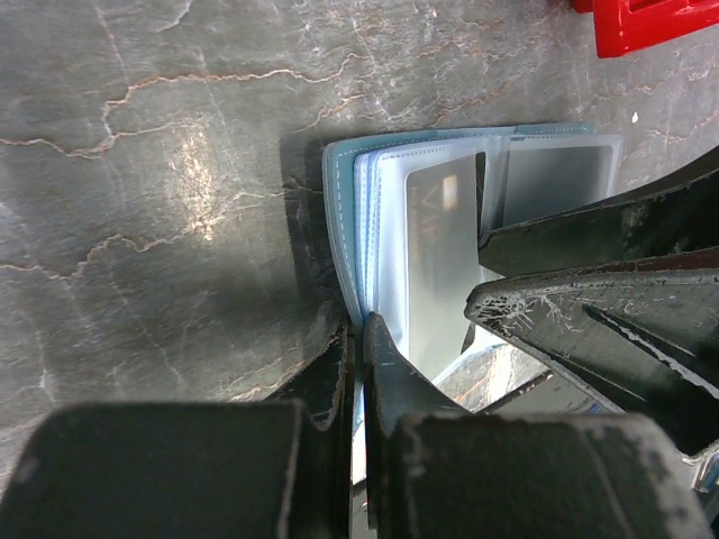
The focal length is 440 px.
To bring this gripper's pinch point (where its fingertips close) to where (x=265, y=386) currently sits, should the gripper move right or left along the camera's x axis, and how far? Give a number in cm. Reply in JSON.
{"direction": "left", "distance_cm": 3.1}

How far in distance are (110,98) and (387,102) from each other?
8.0 cm

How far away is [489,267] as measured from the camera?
0.186 meters

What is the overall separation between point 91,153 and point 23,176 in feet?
0.046

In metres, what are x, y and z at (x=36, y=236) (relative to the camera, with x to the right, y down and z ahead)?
(-0.072, -0.008, 0.095)

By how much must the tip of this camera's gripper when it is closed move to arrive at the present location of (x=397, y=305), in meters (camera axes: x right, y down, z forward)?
(0.012, -0.008, 0.000)

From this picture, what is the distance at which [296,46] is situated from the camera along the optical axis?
0.392 ft

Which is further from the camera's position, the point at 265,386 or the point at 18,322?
the point at 265,386

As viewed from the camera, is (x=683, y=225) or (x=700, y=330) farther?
(x=683, y=225)

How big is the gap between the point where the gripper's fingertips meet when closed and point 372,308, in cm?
1.2

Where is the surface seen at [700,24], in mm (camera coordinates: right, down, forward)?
(118, -87, 154)

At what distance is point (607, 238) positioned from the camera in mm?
170

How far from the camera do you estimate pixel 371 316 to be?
0.140m

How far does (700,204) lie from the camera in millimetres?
156

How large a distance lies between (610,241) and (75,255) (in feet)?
0.579

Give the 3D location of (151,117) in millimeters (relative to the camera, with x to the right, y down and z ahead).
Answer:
(-51, -36, 103)

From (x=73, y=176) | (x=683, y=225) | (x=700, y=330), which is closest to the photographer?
(x=73, y=176)

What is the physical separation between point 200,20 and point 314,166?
0.155 feet

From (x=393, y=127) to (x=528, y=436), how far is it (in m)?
0.130

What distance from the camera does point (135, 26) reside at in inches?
3.78

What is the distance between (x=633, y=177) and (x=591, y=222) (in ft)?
0.462

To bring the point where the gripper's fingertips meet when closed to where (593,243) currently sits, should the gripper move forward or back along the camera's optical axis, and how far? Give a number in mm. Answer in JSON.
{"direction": "forward", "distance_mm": 23}

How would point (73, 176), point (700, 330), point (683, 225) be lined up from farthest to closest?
point (683, 225), point (700, 330), point (73, 176)

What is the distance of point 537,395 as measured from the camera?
10.76 inches

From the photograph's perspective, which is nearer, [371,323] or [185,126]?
[185,126]

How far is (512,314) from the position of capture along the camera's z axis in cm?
14.2

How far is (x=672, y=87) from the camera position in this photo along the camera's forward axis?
0.276 metres
